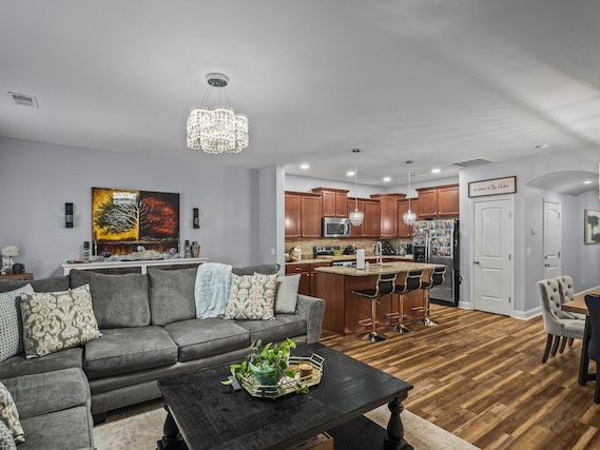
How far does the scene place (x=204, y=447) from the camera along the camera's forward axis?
4.78 ft

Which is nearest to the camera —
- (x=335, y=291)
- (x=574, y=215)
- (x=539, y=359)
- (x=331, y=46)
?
(x=331, y=46)

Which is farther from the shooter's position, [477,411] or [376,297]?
[376,297]

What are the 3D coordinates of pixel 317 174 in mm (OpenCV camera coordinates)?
(382, -1094, 7239)

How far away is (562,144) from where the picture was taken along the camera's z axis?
4789mm

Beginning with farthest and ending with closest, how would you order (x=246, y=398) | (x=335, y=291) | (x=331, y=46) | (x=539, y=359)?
(x=335, y=291), (x=539, y=359), (x=331, y=46), (x=246, y=398)

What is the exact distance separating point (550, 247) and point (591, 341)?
401 cm

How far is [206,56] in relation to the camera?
243 centimetres

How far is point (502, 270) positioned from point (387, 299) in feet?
7.60

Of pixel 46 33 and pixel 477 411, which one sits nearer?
pixel 46 33

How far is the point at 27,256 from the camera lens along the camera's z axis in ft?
15.1

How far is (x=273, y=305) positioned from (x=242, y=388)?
1713 mm

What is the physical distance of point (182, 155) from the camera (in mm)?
5513

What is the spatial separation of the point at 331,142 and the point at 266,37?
8.64 feet

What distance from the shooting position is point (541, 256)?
5.94 metres

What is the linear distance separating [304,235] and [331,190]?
1237 millimetres

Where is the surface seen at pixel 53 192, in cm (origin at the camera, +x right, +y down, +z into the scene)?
(-357, -47, 481)

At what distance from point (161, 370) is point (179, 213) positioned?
3.51 metres

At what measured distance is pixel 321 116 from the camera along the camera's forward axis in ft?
12.1

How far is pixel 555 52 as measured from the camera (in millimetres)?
2362

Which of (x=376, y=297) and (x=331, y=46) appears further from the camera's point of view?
(x=376, y=297)

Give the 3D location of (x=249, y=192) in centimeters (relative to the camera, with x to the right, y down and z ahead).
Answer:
(-100, -65, 659)

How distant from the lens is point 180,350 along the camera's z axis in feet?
9.20
